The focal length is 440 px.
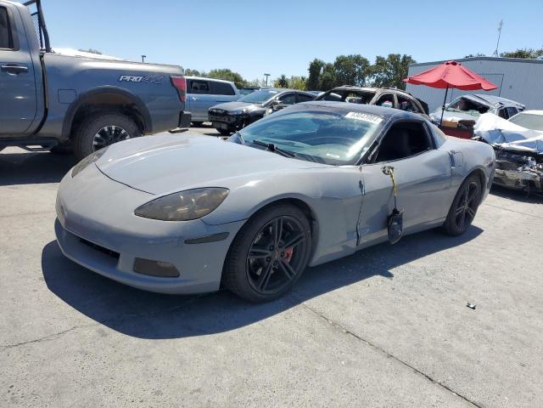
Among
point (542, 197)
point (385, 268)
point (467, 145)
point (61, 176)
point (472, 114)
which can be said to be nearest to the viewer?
point (385, 268)

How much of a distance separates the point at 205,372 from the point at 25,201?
330 cm

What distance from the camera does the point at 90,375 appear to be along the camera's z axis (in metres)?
2.08

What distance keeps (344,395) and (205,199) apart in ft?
4.31

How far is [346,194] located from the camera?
3234mm

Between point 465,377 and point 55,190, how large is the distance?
179 inches

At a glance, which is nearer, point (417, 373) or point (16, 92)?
point (417, 373)

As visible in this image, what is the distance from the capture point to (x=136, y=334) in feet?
8.00

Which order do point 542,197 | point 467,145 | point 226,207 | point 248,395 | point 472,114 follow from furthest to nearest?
1. point 472,114
2. point 542,197
3. point 467,145
4. point 226,207
5. point 248,395

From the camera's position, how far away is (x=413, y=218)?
13.1ft

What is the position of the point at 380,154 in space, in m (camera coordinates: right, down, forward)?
(0.96, -0.44, 3.83)

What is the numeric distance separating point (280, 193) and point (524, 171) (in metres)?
6.36

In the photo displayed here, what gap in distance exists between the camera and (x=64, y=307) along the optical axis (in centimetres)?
261

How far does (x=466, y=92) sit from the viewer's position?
26.7 metres

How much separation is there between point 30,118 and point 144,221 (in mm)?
3594

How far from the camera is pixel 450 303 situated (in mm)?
3316

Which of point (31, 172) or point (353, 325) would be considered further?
point (31, 172)

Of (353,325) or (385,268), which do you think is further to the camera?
(385,268)

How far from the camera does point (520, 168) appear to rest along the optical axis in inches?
297

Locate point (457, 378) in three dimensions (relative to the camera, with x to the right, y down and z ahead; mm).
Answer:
(1037, 971, 2430)

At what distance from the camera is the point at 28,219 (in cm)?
396

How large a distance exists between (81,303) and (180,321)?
62 cm

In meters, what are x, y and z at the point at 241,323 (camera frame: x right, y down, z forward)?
(-0.18, 0.73, 2.68)
